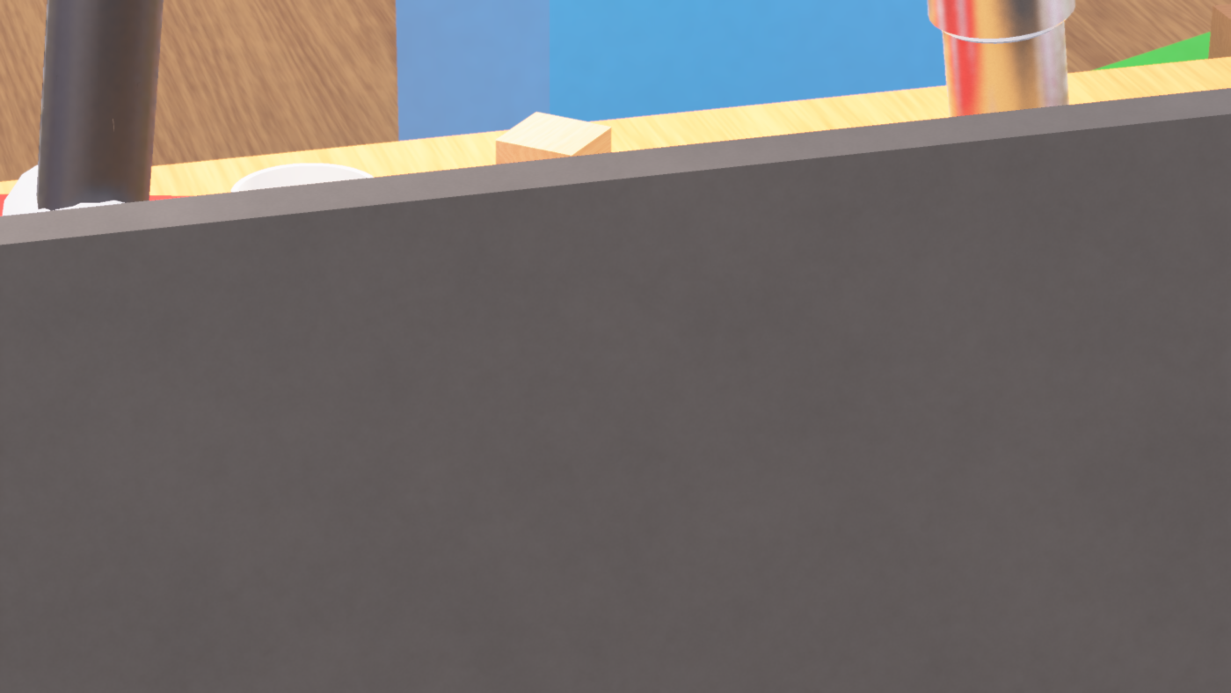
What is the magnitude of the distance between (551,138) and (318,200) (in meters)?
0.957

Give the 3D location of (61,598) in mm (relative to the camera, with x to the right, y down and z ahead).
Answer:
(-158, 72, 971)

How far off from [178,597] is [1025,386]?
0.263 m

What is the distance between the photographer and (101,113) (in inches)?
54.49

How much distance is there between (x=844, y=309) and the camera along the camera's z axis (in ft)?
3.299

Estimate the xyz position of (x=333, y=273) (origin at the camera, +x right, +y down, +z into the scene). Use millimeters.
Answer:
(-79, -21, 953)

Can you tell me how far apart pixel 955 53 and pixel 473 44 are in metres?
2.146

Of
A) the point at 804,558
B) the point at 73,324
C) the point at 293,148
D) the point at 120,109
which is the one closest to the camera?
the point at 73,324

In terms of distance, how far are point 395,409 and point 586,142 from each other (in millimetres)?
932

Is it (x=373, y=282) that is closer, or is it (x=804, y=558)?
(x=373, y=282)

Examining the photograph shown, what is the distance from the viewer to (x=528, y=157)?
189.5cm

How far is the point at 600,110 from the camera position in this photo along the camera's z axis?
11.135 feet

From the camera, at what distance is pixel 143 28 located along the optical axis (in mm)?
1379

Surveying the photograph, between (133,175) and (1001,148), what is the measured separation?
51.2 cm

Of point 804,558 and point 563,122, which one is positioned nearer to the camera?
point 804,558

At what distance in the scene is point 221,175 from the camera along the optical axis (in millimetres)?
1978

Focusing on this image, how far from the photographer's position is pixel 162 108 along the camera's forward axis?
4.390m

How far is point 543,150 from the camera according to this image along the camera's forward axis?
1889 millimetres

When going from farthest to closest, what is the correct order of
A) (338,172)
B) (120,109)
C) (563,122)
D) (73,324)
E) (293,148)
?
1. (293,148)
2. (563,122)
3. (338,172)
4. (120,109)
5. (73,324)

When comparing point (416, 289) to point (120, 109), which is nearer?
point (416, 289)

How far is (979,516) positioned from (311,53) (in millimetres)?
3594

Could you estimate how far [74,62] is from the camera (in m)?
1.377

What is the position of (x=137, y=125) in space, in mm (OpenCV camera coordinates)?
(-196, -91, 1395)
